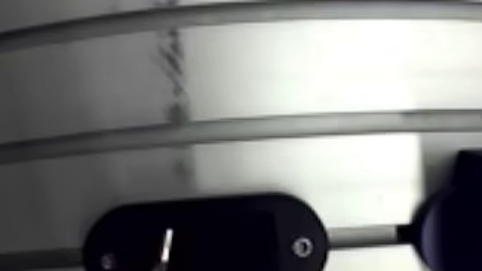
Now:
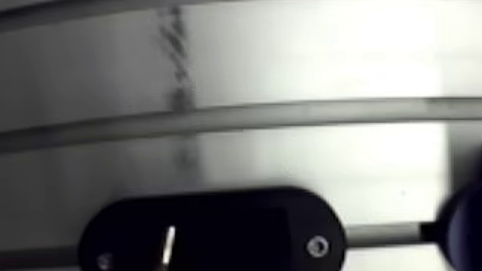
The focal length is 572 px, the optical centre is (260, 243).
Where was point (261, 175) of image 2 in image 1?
[251, 182]
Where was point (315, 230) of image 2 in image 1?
[300, 232]
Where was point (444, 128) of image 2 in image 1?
[417, 138]
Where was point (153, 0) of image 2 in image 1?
[151, 23]
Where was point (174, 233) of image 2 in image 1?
[171, 235]
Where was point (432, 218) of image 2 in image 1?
[407, 221]
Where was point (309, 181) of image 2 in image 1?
[294, 187]
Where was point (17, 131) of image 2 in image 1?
[26, 141]
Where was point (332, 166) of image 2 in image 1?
[316, 174]
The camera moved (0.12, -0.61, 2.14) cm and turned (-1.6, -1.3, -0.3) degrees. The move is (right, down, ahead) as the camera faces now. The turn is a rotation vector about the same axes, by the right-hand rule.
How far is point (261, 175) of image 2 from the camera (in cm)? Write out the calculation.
Match in image 1: (251, 182)
Lens distortion: small
Corrected for the turn = (251, 182) rotated by (1.6, 1.3, 0.3) degrees = (264, 166)
Parallax in y = 166 - 175 = -9 px, too small to triangulate
Depth by eye ≈ 21.7 cm
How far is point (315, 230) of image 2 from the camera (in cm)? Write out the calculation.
Match in image 1: (300, 232)
Lens distortion: small
Corrected for the turn = (300, 232) rotated by (1.6, 1.3, 0.3) degrees = (313, 216)
Parallax in y = 216 - 230 = -14 px
Pixels from centre = 216 - 243 = -27 px
Depth = (focal length × move down - pixels from centre × move ahead) / parallax = (572 × (-0.61) - (-27) × 2.14) / (-14) = (-348.92 - (-57.78)) / (-14) = -291.14 / (-14) = 20.8 cm
